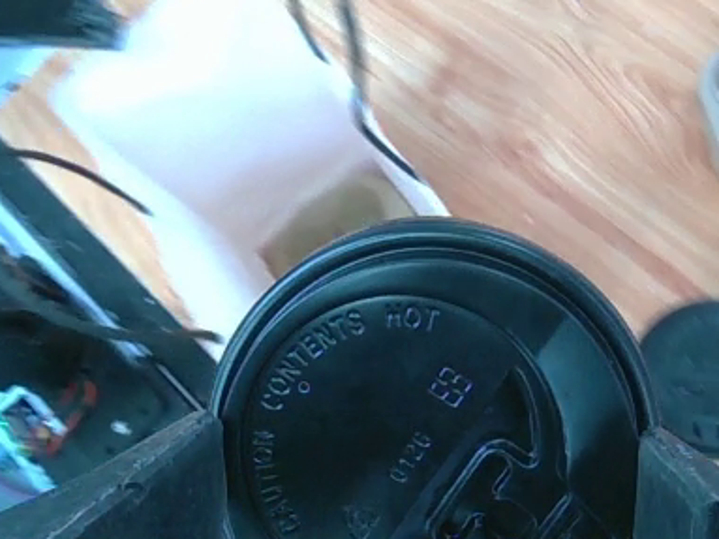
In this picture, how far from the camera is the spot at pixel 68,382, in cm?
64.7 centimeters
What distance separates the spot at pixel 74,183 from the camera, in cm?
73.7 centimeters
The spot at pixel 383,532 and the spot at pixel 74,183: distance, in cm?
65.5 centimeters
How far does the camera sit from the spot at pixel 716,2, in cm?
59.9 centimeters
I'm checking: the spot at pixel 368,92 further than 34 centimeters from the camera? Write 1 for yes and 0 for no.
1
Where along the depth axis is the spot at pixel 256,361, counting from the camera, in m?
0.147 meters
